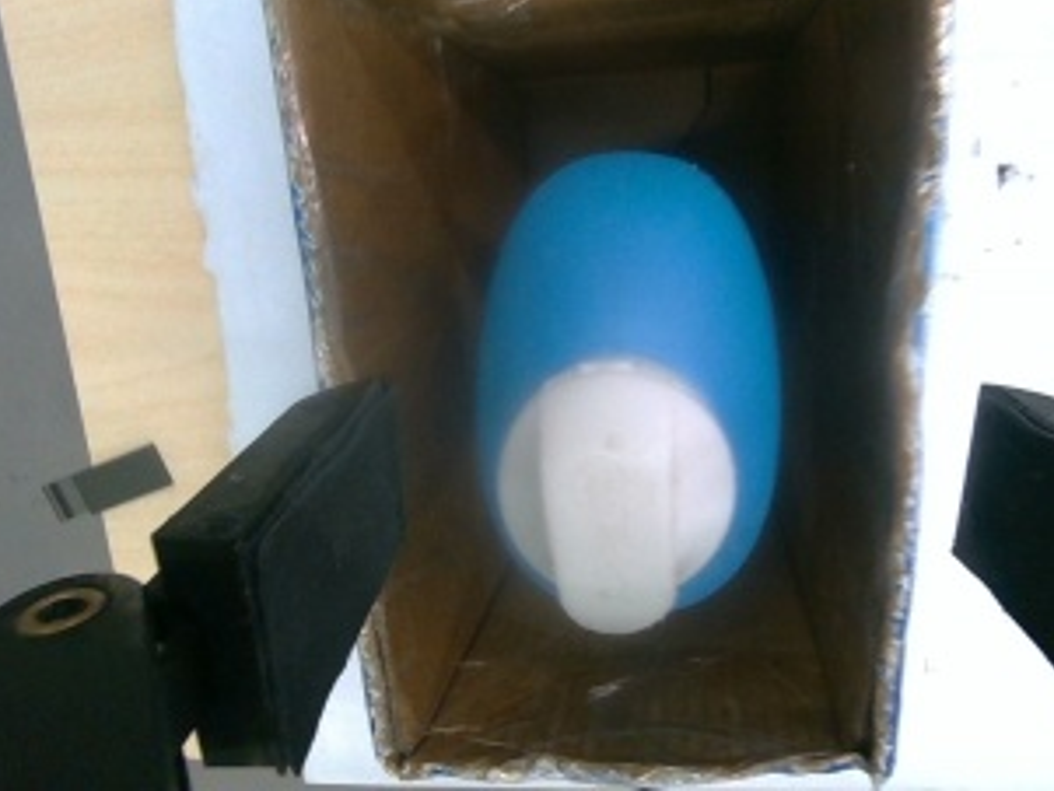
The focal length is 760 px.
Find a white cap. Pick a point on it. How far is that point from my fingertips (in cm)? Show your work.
Where the fingertips would meet: at (667, 422), depth ≈ 11.4 cm
White cap: at (632, 425), depth ≈ 9.8 cm
Ahead = object depth − fingertip depth = 9.8 − 11.4 = -1.6 cm
Right of the fingertips ≈ -0.6 cm
Down from the fingertips ≈ -0.1 cm
Straight-line distance = √(ahead² + right² + down²) = √((-1.6)² + (-0.6)² + (-0.1)²) = 1.7 cm
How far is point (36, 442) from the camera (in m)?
1.037
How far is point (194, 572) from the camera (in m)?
0.063
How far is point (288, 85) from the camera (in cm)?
12.3
